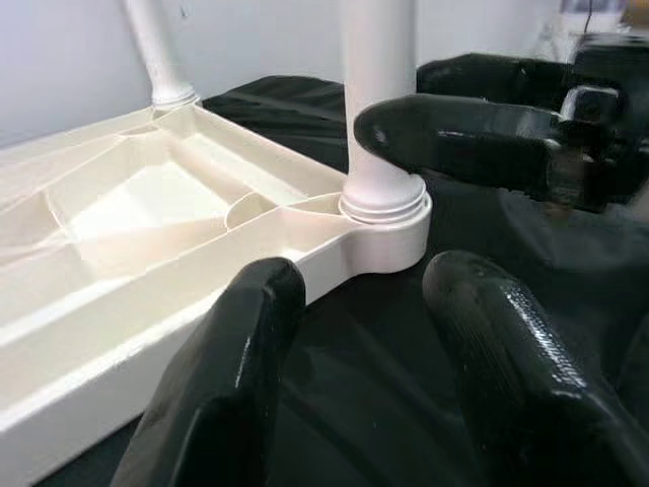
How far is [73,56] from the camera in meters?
0.408

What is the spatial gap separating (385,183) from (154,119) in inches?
11.28

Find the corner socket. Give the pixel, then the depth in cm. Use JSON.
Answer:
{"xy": [384, 228], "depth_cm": 21.9}

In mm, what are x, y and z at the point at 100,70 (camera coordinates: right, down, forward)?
(-241, -181, 430)

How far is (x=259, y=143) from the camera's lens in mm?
326

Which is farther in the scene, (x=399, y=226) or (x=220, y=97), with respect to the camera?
(x=220, y=97)

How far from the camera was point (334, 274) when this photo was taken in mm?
216

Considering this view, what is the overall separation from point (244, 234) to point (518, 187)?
5.29 inches

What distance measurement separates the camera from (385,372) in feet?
0.577

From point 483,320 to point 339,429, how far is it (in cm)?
10.8

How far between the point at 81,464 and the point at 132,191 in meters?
0.212

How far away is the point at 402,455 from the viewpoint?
14.6cm

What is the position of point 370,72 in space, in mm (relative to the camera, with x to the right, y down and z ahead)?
(17, -76, 185)

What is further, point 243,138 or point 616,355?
point 243,138

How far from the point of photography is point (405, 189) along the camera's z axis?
0.721ft

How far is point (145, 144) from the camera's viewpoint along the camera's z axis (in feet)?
1.144

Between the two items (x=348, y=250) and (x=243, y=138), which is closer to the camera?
(x=348, y=250)

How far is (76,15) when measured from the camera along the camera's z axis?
0.400 metres
